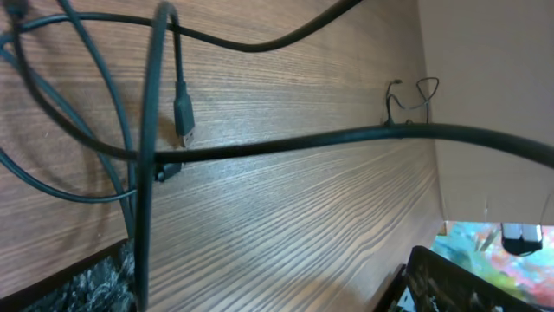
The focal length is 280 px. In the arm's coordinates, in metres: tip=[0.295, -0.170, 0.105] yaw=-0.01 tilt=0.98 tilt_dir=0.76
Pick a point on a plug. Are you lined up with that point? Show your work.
Plug: pixel (183, 113)
Going straight down, the gripper lands at: (135, 228)
Error right in the picture ≈ 0.022 m
Error up in the picture ≈ 0.079 m
Picture right, in the arm's axes = (cos(yaw), sin(yaw)) = (cos(-0.01), sin(-0.01)) = (1.000, -0.010)
Picture up, in the arm's axes = (-sin(yaw), cos(yaw)) = (0.010, 1.000)
Move = error right × picture right + error up × picture up = 0.022 × (1.000, -0.010) + 0.079 × (0.010, 1.000) = (0.023, 0.079) m
Goal = tip + move = (0.295, -0.170) + (0.023, 0.079) = (0.318, -0.091) m
Length of the move = √(0.023² + 0.079²) = 0.082 m
Lined up (within 0.02 m)? 0.082 ≥ 0.02, so no
